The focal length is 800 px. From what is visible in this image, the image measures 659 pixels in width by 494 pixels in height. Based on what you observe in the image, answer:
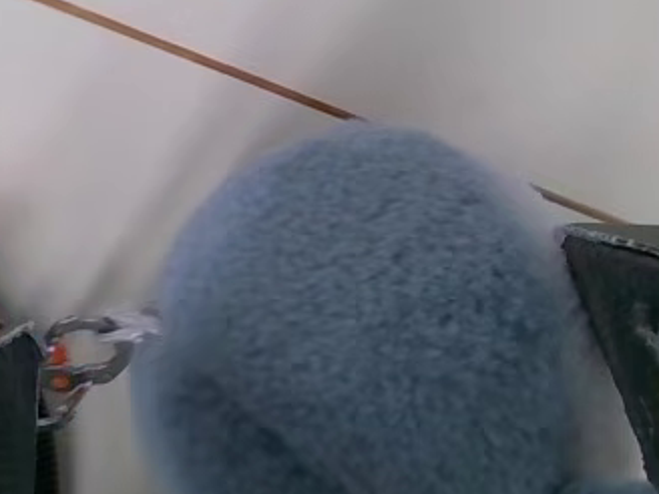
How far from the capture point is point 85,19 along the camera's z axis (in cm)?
19.2

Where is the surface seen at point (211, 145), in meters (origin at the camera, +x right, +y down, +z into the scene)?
(-0.027, -0.023, 0.181)

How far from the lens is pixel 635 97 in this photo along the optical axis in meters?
0.197

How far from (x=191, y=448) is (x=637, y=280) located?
55mm

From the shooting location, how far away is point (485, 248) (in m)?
0.102

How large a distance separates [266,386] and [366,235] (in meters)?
0.023

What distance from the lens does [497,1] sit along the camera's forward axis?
205mm

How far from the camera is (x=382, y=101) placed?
0.190 metres

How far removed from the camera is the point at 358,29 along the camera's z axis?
0.198m

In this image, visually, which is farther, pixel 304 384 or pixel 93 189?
pixel 93 189

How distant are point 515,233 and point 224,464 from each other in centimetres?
4.6

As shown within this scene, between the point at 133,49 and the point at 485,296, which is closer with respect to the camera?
the point at 485,296

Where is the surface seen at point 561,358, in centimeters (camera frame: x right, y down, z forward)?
(2.7, 1.3, 9.7)

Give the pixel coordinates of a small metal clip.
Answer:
(89, 338)

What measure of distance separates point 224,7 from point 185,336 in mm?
119

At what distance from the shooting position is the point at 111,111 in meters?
0.182

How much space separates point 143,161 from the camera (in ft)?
0.582
